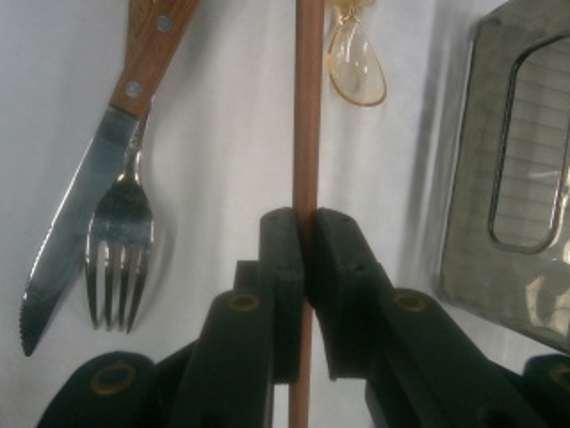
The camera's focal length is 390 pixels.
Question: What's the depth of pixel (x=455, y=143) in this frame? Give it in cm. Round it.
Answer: The depth is 20cm.

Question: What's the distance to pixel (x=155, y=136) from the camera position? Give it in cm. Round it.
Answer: I'd estimate 17cm.

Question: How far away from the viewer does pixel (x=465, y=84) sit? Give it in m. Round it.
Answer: Around 0.20m.

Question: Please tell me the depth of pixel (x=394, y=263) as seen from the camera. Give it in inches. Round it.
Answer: Looks like 8in.

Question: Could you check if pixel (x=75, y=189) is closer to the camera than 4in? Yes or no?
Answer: No

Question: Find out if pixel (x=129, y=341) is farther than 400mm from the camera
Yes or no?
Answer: No

